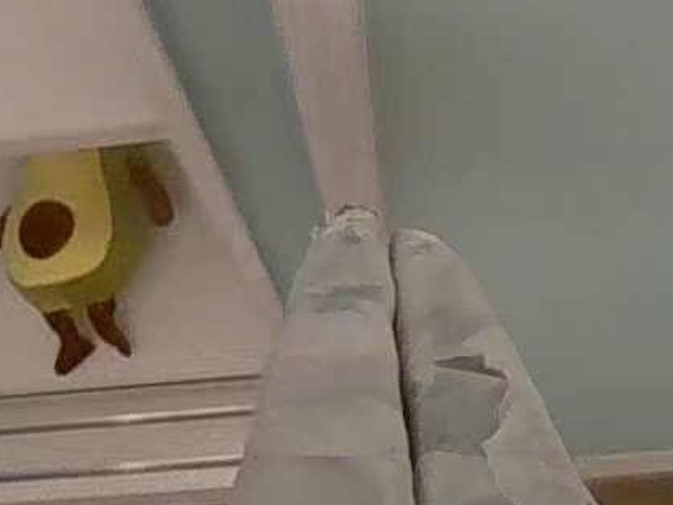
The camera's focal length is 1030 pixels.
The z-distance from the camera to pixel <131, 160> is 88 cm.
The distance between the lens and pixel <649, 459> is 88 cm.
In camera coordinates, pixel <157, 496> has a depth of 86 cm.
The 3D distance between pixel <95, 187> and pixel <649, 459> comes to 52 cm.
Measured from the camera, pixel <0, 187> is 95 cm away.
